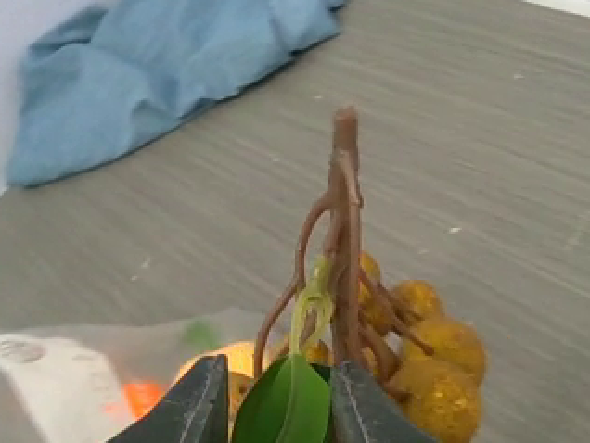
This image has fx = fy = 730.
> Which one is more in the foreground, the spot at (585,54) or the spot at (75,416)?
spot at (75,416)
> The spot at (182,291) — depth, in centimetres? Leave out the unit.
60.8
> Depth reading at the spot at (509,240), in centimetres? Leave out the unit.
51.1
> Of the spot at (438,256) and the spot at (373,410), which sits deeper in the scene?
spot at (438,256)
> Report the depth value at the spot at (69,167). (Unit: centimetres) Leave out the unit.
74.7
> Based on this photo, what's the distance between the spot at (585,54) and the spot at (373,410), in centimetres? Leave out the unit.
53.4
